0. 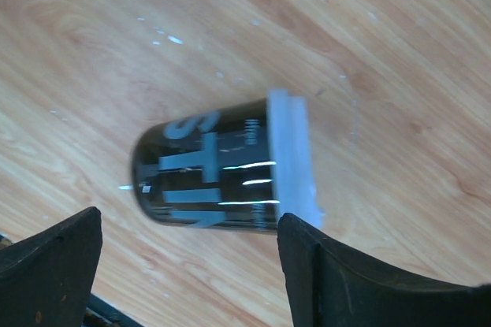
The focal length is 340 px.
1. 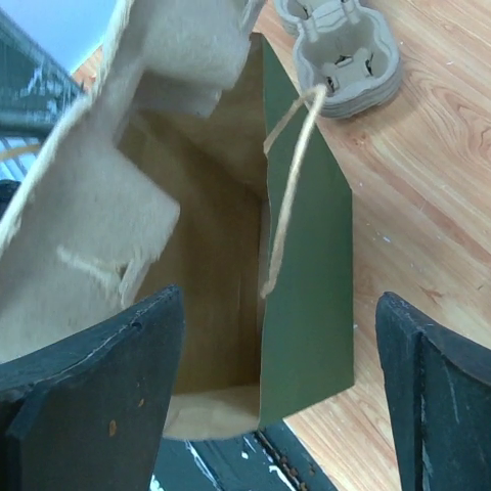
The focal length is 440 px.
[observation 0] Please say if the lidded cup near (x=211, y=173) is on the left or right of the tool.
right
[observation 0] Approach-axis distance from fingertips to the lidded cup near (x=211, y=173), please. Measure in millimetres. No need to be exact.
31
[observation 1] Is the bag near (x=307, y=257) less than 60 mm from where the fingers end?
No.
